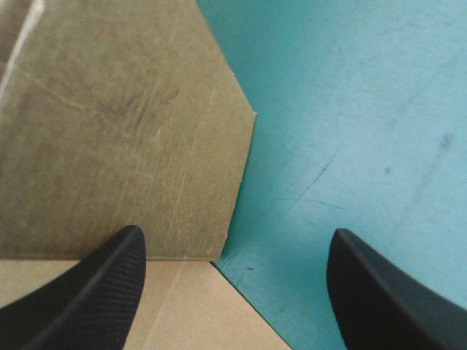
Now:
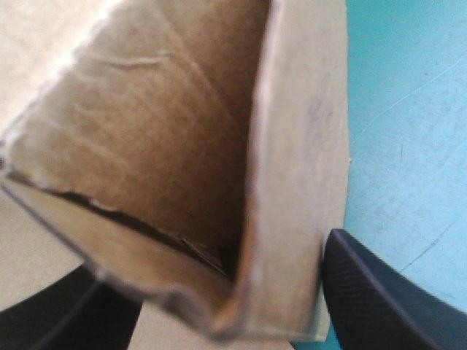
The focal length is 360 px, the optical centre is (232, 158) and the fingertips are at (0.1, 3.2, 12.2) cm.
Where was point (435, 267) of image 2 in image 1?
[327, 187]
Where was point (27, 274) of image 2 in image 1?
out of view
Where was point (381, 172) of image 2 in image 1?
[281, 115]
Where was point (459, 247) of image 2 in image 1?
[343, 168]
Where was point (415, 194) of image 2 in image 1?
[308, 129]
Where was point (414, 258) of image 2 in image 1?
[312, 182]
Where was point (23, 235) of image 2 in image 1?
out of view
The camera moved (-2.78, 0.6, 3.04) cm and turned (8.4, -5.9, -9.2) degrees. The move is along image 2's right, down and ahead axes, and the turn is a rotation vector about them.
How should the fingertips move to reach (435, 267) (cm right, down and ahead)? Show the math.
Match in image 1: (327, 187)
Lens distortion: small
With the camera's turn undone = (327, 187) rotated by (-8.4, 5.9, 9.2) degrees = (360, 262)
Shift in x = 360 - 435 = -75 px
Pixels from centre = 360 - 232 = 128 px
Depth = (focal length * move right - pixels from centre * move ahead) / shift = (360 * (-2.78) - 128 * 3.04) / (-75) = (-1000.8 - 389.12) / (-75) = -1389.92 / (-75) = 18.5 cm
Right of the camera = (x - centre x) * depth / focal length = (435 - 232) * 18.5 / 360 = 10.4 cm
Down from the camera = (y - centre y) * depth / focal length = (267 - 158) * 18.5 / 360 = 5.6 cm
From the fingertips = (right, down, depth) - fingertips = (10.4, 5.6, 18.5) - (0.1, 3.2, 12.2) = (10.3, 2.4, 6.3) cm
Between the fingers? no
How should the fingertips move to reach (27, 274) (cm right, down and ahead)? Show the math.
Match in image 1: out of view, so can't triangulate
Depth by eye ≈ 26.5 cm
Right of the camera ≈ -14.9 cm
Down from the camera ≈ 8.5 cm
From the fingertips = (right, down, depth) - fingertips = (-14.9, 8.5, 26.5) - (0.1, 3.2, 12.2) = (-15.0, 5.3, 14.3) cm
Between the fingers? no
